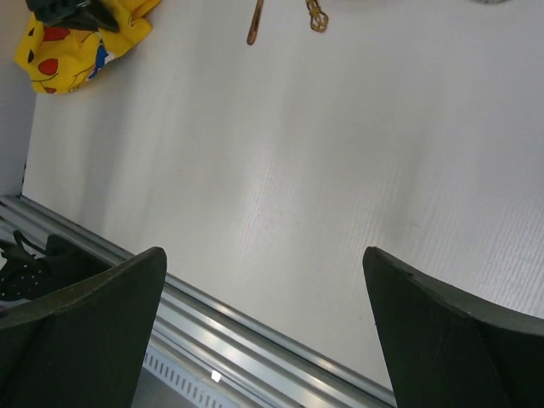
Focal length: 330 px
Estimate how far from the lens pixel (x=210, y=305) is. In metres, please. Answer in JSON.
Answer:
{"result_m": 0.448}
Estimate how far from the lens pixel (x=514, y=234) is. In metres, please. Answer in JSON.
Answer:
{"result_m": 0.291}
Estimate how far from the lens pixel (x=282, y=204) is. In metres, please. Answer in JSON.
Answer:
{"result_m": 0.396}
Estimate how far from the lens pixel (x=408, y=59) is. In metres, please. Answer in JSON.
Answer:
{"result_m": 0.329}
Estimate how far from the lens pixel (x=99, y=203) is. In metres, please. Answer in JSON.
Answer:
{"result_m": 0.554}
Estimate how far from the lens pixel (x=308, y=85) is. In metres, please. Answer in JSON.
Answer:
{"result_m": 0.380}
